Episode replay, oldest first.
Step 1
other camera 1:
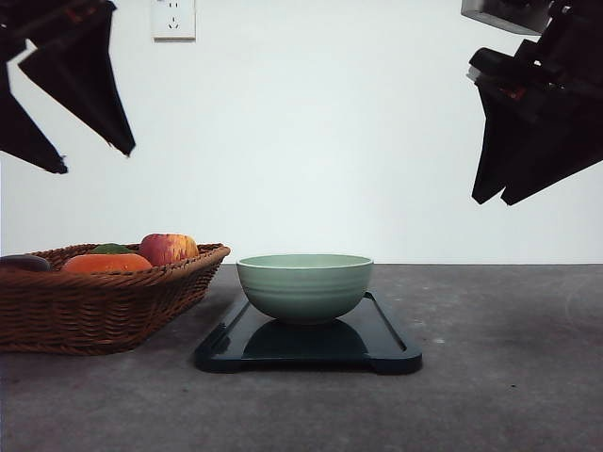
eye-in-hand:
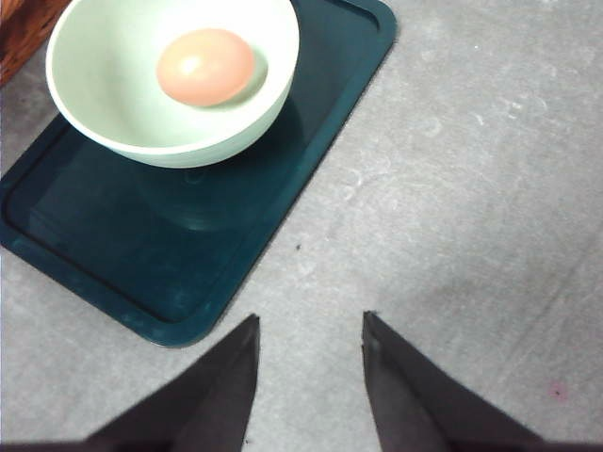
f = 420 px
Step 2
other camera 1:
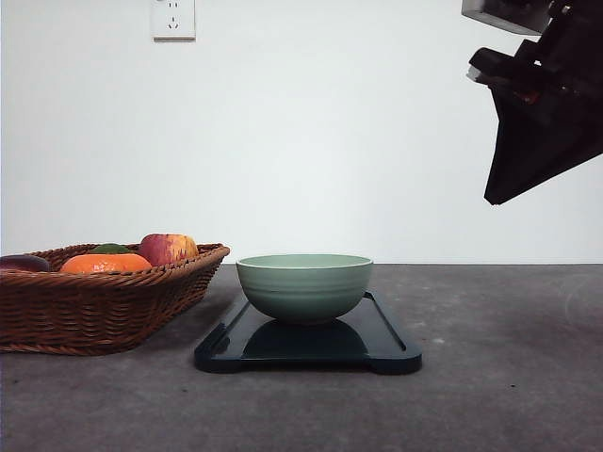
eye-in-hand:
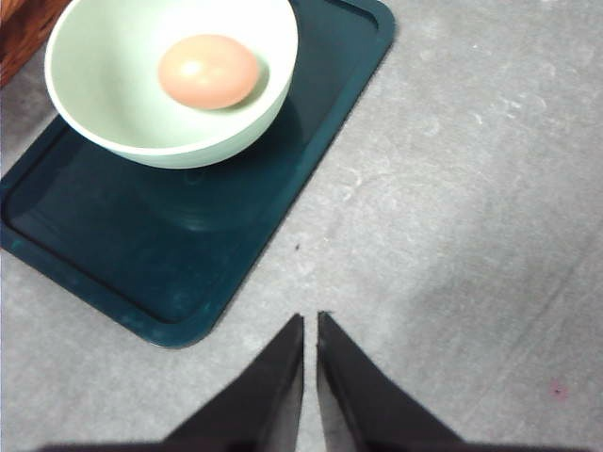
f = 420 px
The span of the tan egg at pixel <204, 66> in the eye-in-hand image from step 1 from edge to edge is 58 mm.
